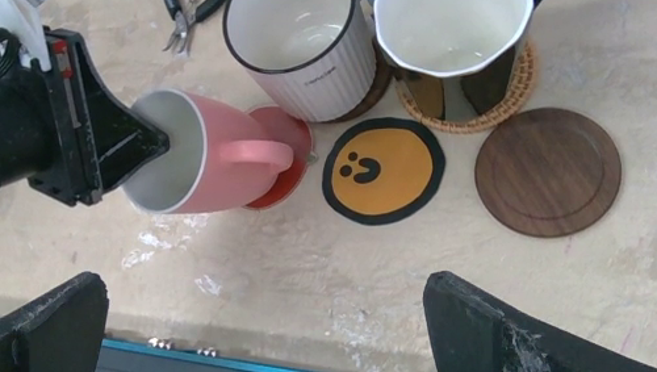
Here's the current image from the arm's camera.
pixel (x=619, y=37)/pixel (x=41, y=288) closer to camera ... Pixel (x=619, y=37).
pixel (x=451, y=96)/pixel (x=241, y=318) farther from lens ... Pixel (x=241, y=318).
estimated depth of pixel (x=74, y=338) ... 11.8 centimeters.
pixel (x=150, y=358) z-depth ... 39.9 centimeters.
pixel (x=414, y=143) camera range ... 43.3 centimeters.
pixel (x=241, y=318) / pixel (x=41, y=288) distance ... 20.1 centimeters.
